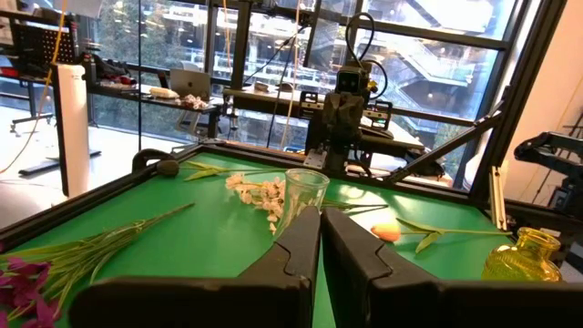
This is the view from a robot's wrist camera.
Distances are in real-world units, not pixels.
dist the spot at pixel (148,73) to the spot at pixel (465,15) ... 360 cm.
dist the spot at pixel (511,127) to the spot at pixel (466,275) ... 41 cm.
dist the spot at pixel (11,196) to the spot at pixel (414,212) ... 288 cm.
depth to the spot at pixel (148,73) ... 289 cm.
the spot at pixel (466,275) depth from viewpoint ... 46 cm.
